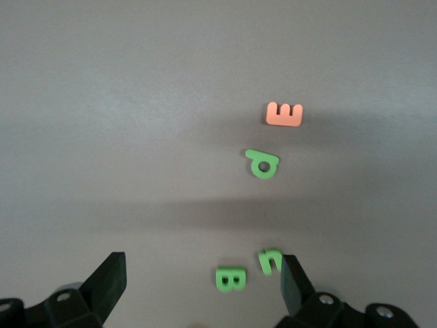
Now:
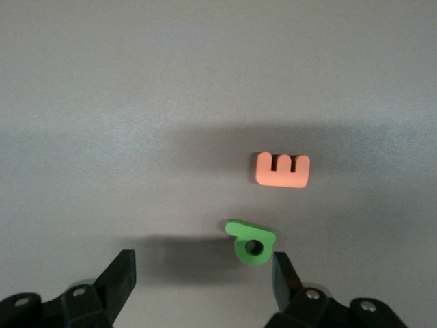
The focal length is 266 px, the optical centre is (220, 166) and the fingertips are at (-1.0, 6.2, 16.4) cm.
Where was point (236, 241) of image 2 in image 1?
[252, 162]
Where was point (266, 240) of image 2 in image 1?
[272, 161]
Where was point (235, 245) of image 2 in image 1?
[252, 165]
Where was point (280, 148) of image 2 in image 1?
[283, 99]
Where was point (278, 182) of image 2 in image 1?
[281, 122]
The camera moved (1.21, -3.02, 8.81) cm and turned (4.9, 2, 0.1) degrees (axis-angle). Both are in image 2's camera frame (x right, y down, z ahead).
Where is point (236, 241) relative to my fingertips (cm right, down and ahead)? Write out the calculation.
In image 1: (252, 162)
Lens distortion: small
Without the rotation = (252, 162) rotated by (-4.9, -2, -0.1) degrees = (243, 185)
Parallax in y = 185 − 241 = -56 px
Pixels from centre = 185 − 166 = 19 px
Depth = (focal length × move down − pixels from centre × move ahead) / parallax = (266 × (-3.02) − 19 × 8.81) / (-56) = (-803.32 − 167.39) / (-56) = -970.71 / (-56) = 17.3 cm
Right of the camera = (x − centre x) × depth / focal length = (236 − 220) × 17.3 / 266 = 1.0 cm
Down from the camera = (y − centre y) × depth / focal length = (241 − 166) × 17.3 / 266 = 4.9 cm
From the fingertips = (right, down, depth) − fingertips = (1.0, 4.9, 17.3) − (-1.0, 6.2, 16.4) = (2.0, -1.3, 0.9) cm
Between the fingers? maybe
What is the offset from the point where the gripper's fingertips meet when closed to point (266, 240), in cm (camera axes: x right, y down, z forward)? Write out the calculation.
In image 1: (272, 161)
Lens distortion: small
Without the rotation = (272, 161) rotated by (-4.9, -2, -0.1) degrees = (263, 184)
Parallax in y = 184 − 240 = -56 px
Pixels from centre = 184 − 166 = 18 px
Depth = (focal length × move down − pixels from centre × move ahead) / parallax = (266 × (-3.02) − 18 × 8.81) / (-56) = (-803.32 − 158.58) / (-56) = -961.9 / (-56) = 17.2 cm
Right of the camera = (x − centre x) × depth / focal length = (266 − 220) × 17.2 / 266 = 3.0 cm
Down from the camera = (y − centre y) × depth / focal length = (240 − 166) × 17.2 / 266 = 4.8 cm
From the fingertips = (right, down, depth) − fingertips = (3.0, 4.8, 17.2) − (-1.0, 6.2, 16.4) = (4.0, -1.4, 0.8) cm
Between the fingers? maybe
